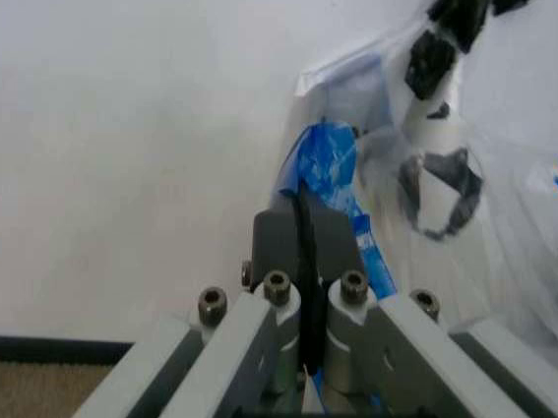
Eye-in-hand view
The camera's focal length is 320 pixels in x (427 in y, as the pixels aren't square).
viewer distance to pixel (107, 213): 42.6 centimetres
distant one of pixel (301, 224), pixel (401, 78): pixel (401, 78)
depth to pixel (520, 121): 46.0 centimetres
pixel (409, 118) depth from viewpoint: 39.4 centimetres
